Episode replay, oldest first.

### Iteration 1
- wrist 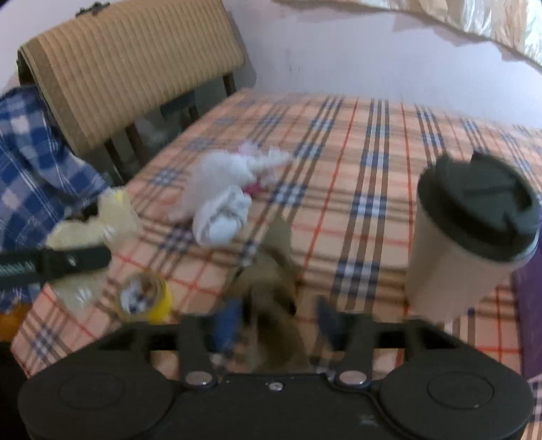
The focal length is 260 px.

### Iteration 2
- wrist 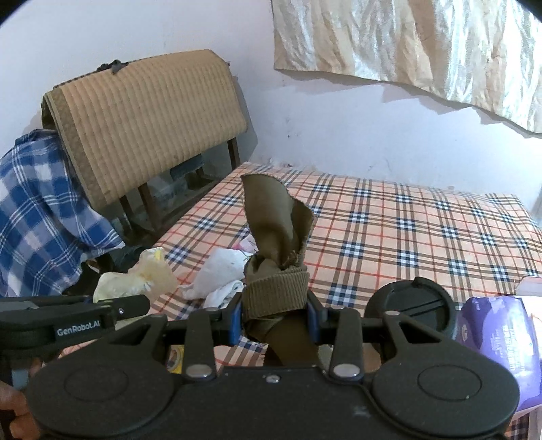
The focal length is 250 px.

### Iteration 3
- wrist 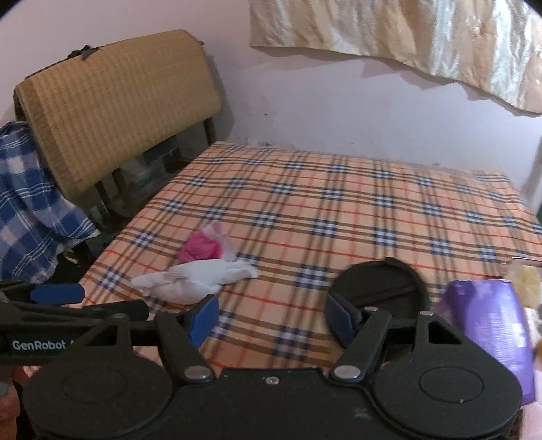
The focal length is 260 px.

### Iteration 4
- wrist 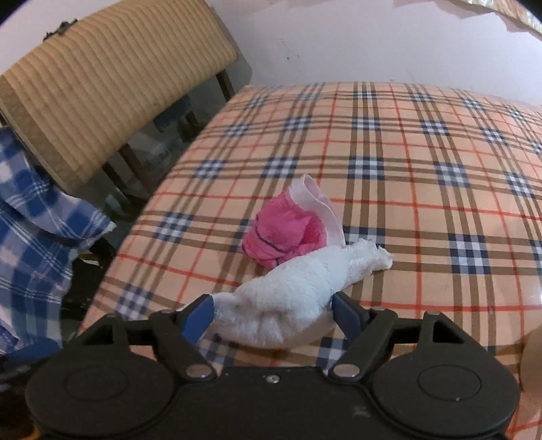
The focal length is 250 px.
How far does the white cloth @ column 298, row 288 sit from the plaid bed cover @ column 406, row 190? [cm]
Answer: Approx. 17 cm.
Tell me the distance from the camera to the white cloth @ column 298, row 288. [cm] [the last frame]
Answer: Approx. 13 cm.
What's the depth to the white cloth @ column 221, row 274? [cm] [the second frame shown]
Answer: Approx. 33 cm.
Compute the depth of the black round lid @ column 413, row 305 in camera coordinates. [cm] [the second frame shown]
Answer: Approx. 18 cm.
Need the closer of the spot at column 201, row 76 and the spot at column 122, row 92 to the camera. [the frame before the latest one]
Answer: The spot at column 122, row 92.
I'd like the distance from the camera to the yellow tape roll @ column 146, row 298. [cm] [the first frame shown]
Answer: Approx. 23 cm.
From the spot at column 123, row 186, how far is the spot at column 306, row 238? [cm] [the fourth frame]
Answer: Approx. 111 cm.
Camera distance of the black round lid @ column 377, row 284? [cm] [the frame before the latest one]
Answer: Approx. 17 cm.
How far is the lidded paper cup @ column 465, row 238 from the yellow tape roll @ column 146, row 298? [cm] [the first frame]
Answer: Approx. 26 cm.
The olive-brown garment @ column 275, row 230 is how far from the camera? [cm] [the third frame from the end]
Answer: Approx. 14 cm.
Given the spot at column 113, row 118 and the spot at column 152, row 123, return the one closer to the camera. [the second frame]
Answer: The spot at column 113, row 118.
